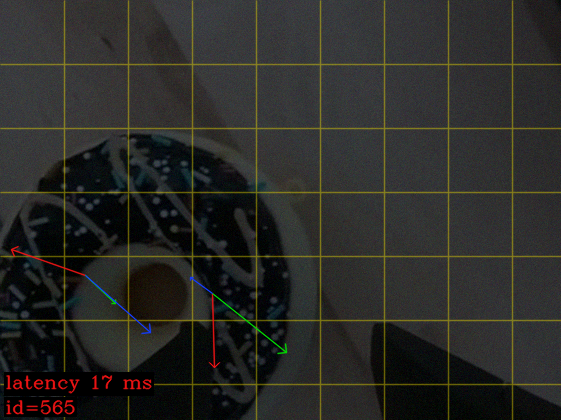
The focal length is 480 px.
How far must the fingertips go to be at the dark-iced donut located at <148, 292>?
0.038m
